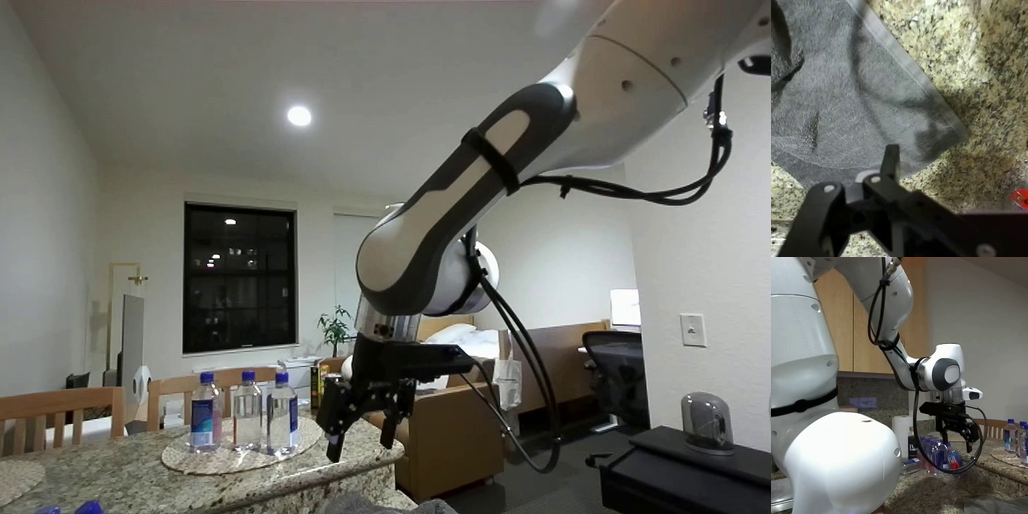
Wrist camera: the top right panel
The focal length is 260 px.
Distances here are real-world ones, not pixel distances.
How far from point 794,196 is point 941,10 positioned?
42.6 cm

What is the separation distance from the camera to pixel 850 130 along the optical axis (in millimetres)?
421

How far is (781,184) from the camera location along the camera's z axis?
1.667ft

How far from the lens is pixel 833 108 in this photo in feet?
1.285

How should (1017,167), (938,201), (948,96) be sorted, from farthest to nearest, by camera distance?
(938,201), (1017,167), (948,96)

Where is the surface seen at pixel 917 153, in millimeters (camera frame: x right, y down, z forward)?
(32, 43, 450)

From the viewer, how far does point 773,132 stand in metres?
0.382

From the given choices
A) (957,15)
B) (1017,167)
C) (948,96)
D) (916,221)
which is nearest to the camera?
(916,221)

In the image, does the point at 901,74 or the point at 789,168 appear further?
the point at 789,168

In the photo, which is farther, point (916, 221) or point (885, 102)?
point (885, 102)

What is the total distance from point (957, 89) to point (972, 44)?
74 millimetres

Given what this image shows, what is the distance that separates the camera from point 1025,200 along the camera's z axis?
52.1 cm

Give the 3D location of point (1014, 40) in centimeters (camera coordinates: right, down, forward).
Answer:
(17.2, -13.1, 37.7)

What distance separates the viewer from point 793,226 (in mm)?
91

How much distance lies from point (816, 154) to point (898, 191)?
368mm

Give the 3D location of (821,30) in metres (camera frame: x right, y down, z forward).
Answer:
(-0.100, -0.127, 0.348)

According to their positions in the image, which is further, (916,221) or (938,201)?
(938,201)

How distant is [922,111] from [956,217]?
12.99 inches

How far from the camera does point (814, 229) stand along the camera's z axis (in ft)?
0.289

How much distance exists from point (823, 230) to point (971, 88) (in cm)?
37.2

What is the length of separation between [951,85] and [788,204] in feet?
1.284

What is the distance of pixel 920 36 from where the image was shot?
0.370 metres

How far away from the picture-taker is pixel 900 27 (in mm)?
365
